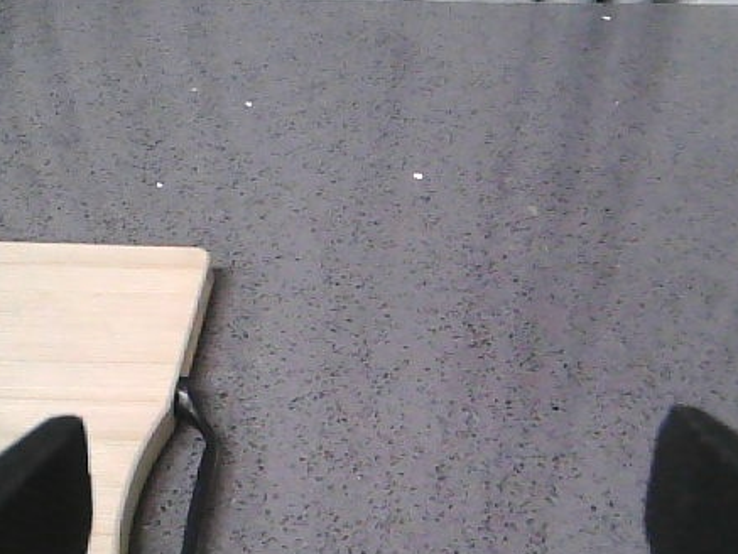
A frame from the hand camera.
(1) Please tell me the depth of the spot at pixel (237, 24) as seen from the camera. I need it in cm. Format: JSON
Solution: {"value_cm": 64.6}
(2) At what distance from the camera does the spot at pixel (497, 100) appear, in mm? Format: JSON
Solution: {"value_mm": 566}
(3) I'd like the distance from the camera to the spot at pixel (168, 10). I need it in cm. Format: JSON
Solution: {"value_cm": 66.0}
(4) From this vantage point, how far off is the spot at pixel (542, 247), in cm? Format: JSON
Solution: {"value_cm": 45.3}
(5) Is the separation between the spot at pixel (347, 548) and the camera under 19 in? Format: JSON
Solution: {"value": true}
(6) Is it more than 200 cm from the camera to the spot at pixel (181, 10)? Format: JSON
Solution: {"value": false}
